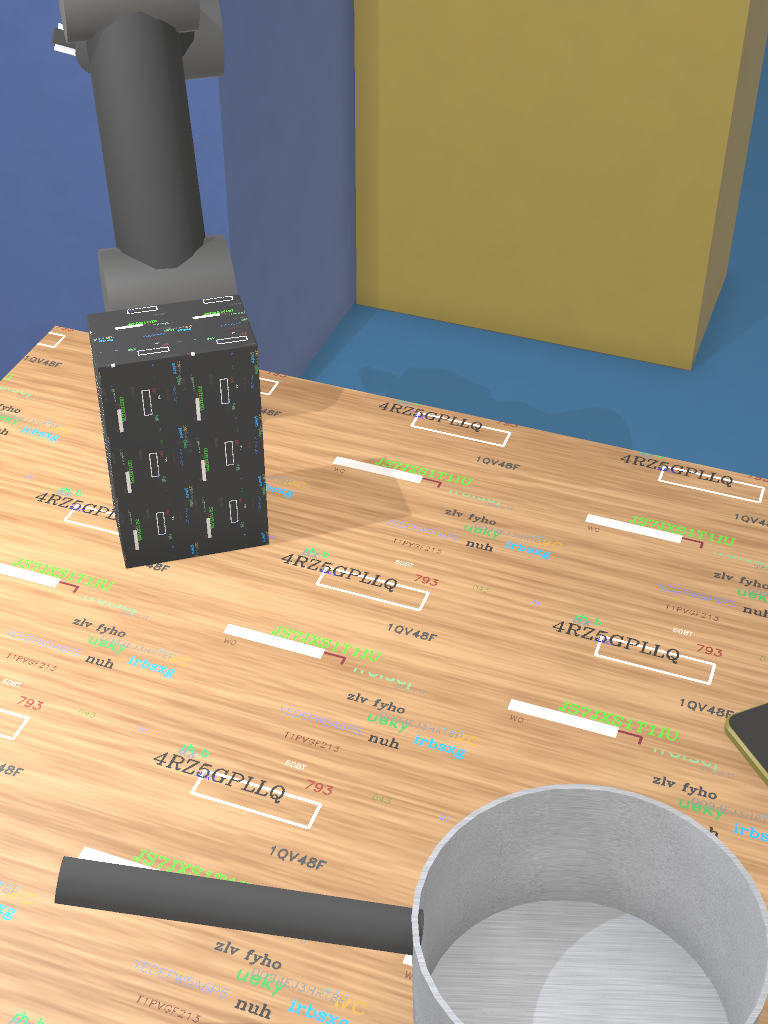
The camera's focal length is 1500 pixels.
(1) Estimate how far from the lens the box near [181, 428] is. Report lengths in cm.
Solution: 98.3 centimeters
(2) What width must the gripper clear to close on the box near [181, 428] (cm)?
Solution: 10.4 centimeters
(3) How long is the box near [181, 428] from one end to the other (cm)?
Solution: 17.9 centimeters
